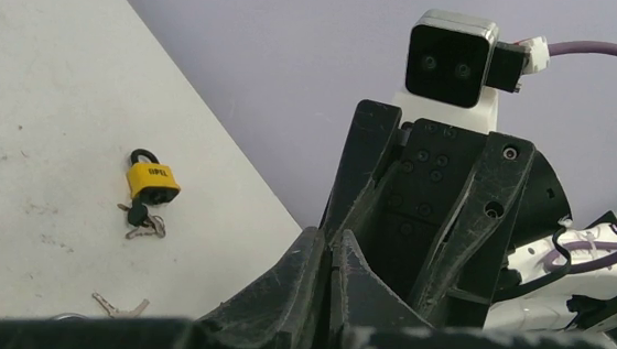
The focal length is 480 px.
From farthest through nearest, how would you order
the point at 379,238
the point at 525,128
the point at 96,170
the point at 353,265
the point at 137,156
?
the point at 525,128 → the point at 137,156 → the point at 96,170 → the point at 379,238 → the point at 353,265

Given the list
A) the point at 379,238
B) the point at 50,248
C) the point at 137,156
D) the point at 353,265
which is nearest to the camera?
the point at 353,265

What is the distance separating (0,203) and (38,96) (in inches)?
5.35

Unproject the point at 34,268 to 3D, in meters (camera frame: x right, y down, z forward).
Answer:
(-0.216, 0.075, 0.393)

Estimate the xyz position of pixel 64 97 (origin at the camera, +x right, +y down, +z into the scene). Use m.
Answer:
(-0.253, -0.080, 0.517)

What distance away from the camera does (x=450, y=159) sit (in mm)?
223

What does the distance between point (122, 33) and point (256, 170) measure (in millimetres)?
267

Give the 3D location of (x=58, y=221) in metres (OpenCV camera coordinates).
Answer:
(-0.216, 0.042, 0.431)

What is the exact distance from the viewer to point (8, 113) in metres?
0.452

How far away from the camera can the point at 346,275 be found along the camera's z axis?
10.2 cm

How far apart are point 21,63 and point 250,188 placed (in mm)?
326

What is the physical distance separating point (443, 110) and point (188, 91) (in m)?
0.539

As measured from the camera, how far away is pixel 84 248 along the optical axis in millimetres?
439

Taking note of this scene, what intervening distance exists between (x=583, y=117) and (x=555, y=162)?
0.082m

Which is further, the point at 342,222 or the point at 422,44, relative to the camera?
the point at 422,44

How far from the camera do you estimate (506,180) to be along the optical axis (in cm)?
20.4

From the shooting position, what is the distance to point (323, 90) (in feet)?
2.459

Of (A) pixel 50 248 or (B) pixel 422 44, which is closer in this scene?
(B) pixel 422 44

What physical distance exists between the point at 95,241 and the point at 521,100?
61.6cm

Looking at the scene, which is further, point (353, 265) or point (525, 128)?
point (525, 128)

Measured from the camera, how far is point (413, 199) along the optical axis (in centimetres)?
22.0

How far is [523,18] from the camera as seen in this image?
0.660 metres

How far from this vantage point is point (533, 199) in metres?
0.282
